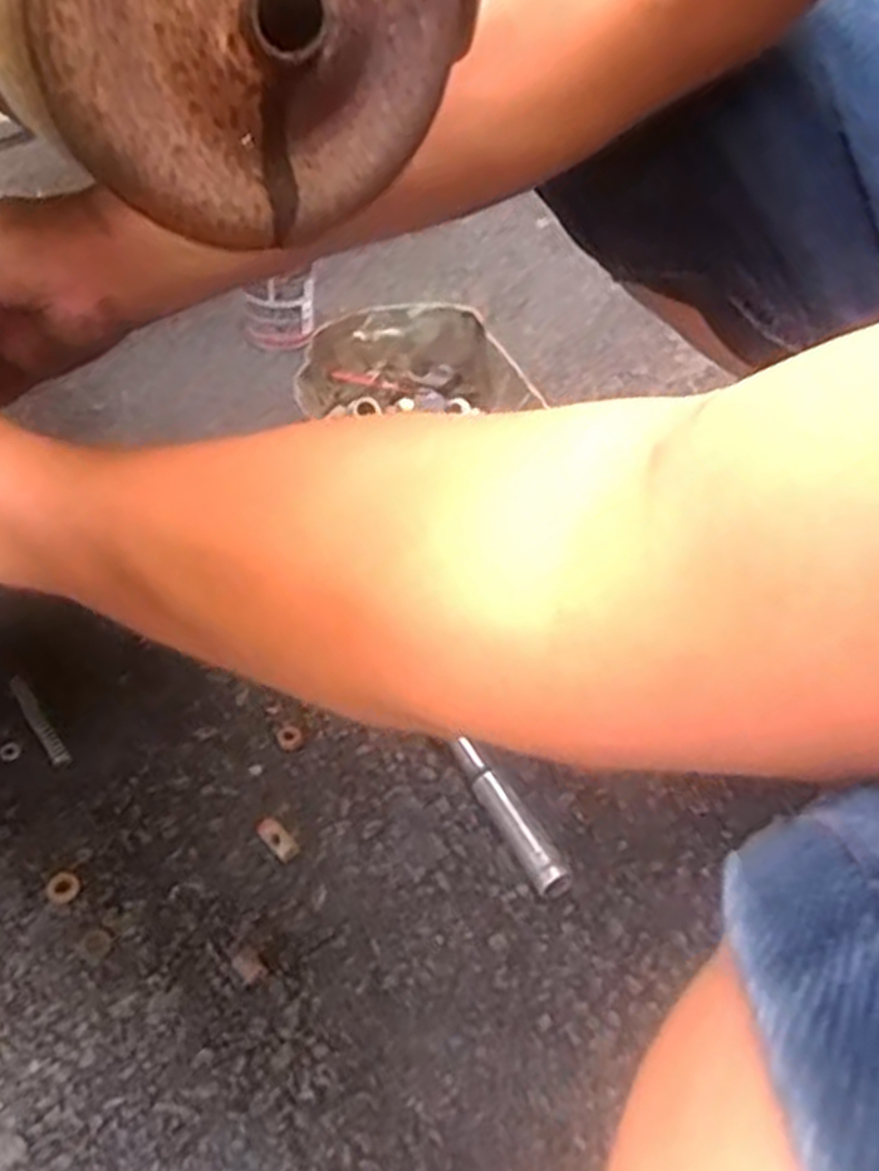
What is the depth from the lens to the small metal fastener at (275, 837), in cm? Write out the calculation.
Opposite edges: (262, 819), (293, 858)
Real span across the line of sight ≈ 2.5 cm
Span in pixels = √((293 - 262)² + (858 - 819)²) = 50 px
Focal length ≈ 1020 px
Distance = focal length × real span / span in pixels = 1020 × 2.5 / 50 = 51.0 cm
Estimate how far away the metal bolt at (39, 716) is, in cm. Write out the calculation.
Opposite edges: (12, 677), (65, 766)
Real span across the line of sight ≈ 6.0 cm
Span in pixels = √((65 - 12)² + (766 - 677)²) = 104 px
Distance = focal length × real span / span in pixels = 1020 × 6.0 / 104 = 58.8 cm
